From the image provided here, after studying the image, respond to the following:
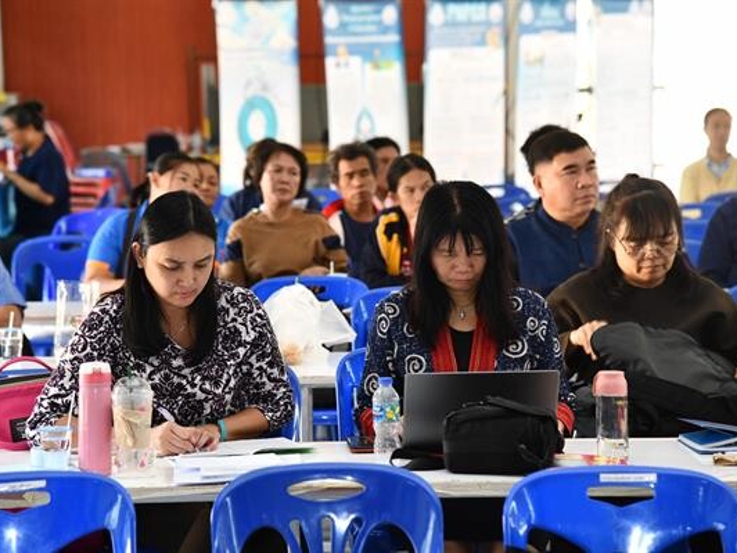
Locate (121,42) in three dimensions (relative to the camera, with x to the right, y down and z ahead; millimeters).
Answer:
(-2836, -2685, 18706)

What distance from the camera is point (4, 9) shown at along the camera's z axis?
18599 millimetres

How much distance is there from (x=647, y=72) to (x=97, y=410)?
29.7 ft

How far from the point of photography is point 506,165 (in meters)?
14.4

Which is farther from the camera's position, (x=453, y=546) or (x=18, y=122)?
(x=18, y=122)

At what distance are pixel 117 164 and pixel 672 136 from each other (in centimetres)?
624

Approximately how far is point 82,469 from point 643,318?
72.7 inches

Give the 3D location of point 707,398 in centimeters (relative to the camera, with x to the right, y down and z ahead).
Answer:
(90, 33, 437)

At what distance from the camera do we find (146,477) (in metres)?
3.58

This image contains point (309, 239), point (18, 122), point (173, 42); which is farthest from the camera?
point (173, 42)

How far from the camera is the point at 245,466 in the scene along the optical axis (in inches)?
141

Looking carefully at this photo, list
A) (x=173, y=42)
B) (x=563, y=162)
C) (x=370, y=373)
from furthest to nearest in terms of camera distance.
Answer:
(x=173, y=42)
(x=563, y=162)
(x=370, y=373)

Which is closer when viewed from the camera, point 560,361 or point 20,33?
point 560,361

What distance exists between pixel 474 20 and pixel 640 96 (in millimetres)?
1358

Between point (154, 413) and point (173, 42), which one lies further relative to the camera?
point (173, 42)

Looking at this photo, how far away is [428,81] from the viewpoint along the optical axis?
12.3 meters

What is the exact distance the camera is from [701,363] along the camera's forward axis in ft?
14.7

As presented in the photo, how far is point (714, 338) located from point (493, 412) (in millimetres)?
1396

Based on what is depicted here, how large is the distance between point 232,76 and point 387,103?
1200 millimetres

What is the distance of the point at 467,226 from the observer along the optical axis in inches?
162

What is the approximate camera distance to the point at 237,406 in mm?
4165

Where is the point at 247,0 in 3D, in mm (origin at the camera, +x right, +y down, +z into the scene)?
(-877, -1994, 11804)

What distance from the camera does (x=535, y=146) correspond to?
240 inches
